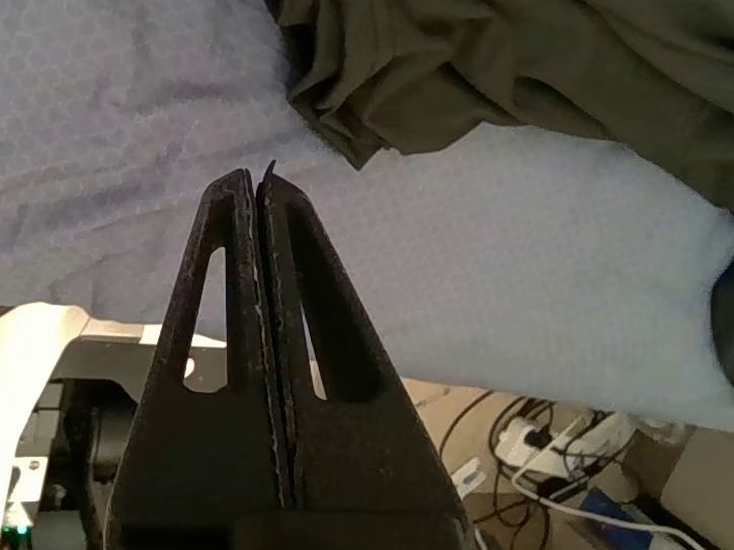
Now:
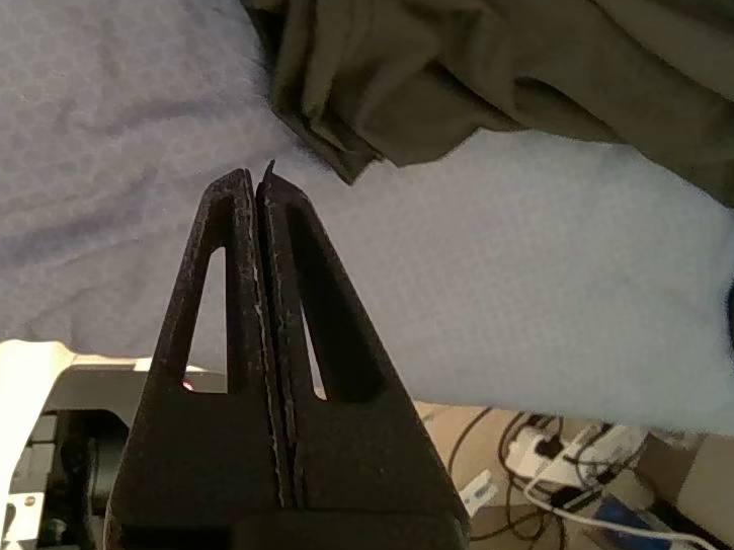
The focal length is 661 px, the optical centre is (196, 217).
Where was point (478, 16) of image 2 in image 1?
[486, 23]
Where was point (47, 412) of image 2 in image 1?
[54, 380]
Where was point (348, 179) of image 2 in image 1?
[356, 165]
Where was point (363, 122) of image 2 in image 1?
[371, 115]
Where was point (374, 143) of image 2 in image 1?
[381, 133]
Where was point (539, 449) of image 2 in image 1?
[528, 439]
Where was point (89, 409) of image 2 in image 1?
[94, 379]
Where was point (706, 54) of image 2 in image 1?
[698, 59]
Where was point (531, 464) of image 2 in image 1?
[519, 454]
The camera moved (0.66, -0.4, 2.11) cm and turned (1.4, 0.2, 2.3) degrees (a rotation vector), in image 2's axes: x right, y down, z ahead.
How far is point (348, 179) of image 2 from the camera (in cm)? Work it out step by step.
Same point in image 1: (356, 165)
Lens distortion: small
With the camera's turn undone = (356, 165) rotated by (-1.4, -0.2, -2.3) degrees = (351, 175)
Shift in y = 175 - 179 = -4 px, too small to triangulate
Estimated depth ≈ 26.9 cm
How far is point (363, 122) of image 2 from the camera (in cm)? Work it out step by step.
Same point in image 1: (371, 115)
Lens distortion: small
With the camera's turn undone = (371, 115) rotated by (-1.4, -0.2, -2.3) degrees = (364, 125)
Shift in y = 125 - 122 = 3 px, too small to triangulate
Estimated depth ≈ 25.0 cm
